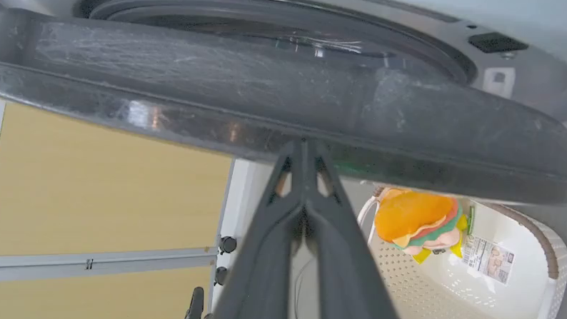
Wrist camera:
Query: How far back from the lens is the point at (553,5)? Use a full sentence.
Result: The camera sees the point at (553,5) at a depth of 3.8 inches.
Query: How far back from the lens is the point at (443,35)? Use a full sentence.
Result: The camera sees the point at (443,35) at a depth of 5.1 inches.
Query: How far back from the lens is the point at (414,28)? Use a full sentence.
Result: The camera sees the point at (414,28) at a depth of 5.0 inches.
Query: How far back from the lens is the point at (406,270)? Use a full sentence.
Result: The camera sees the point at (406,270) at a depth of 27.8 inches.
